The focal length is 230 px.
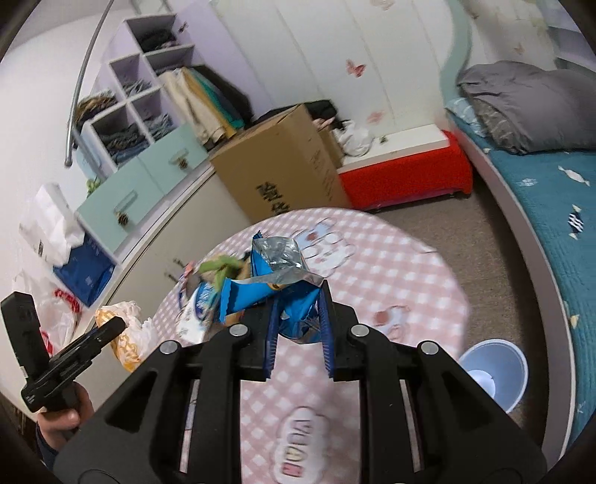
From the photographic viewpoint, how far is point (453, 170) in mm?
1036

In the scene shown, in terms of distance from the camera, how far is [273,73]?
4.125 ft

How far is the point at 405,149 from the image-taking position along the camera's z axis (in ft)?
3.665

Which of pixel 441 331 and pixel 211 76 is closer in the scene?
pixel 441 331

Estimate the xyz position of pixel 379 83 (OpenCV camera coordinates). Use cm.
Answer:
(49.1, -89.6, 115.0)

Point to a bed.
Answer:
[551,194]

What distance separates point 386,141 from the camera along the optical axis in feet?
4.201

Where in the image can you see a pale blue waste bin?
[492, 372]

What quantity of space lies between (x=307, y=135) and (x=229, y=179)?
424 millimetres

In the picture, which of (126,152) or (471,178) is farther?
(471,178)

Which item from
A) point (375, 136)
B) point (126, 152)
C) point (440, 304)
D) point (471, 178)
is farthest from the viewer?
point (375, 136)

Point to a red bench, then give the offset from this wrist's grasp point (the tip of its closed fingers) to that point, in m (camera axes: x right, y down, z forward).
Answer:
(402,175), offset (0.575, -0.337, 1.041)

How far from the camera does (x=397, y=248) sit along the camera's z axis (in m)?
0.274

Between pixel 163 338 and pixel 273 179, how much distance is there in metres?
0.791

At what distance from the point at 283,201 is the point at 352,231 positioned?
0.756 meters

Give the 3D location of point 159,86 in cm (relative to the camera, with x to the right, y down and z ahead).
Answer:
(-75.7, -77.5, 89.5)

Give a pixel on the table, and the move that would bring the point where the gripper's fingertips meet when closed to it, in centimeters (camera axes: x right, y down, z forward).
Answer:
[391, 268], offset (11.0, 1.1, 13.1)

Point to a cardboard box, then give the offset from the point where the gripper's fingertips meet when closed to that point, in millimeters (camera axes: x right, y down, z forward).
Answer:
(283, 175), offset (-70, -269, 845)

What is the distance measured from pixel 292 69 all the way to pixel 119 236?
1346 millimetres

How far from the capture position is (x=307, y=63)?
46.08 inches

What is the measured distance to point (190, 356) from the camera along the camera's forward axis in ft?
0.230

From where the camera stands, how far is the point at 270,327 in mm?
86
